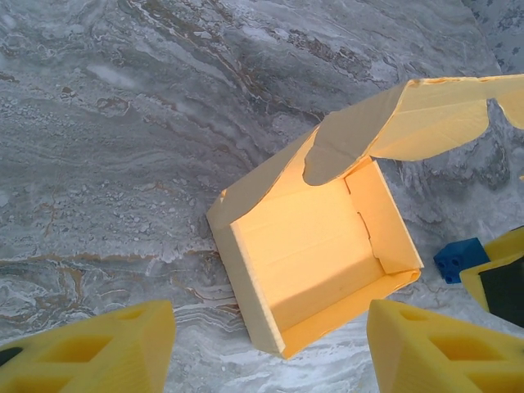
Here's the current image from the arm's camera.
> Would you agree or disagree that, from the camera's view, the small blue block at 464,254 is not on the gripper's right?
disagree
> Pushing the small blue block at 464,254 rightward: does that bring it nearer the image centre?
no
